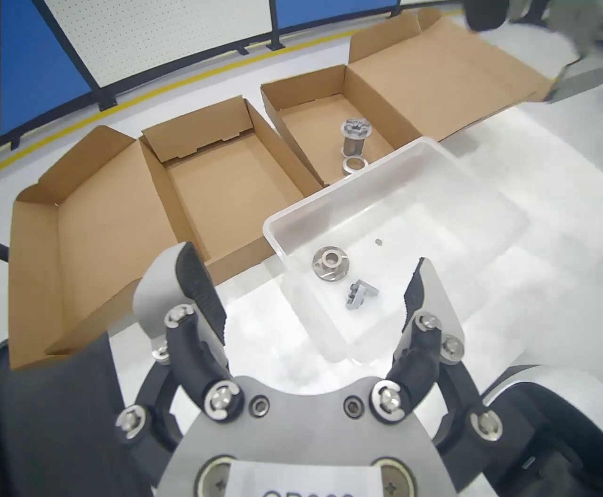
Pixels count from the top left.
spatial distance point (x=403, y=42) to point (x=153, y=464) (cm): 73.6
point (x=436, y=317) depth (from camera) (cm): 8.5
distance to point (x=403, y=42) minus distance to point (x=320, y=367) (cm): 18.7
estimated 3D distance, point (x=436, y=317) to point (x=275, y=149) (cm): 42.2
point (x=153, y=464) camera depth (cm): 5.7
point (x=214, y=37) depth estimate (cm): 59.9
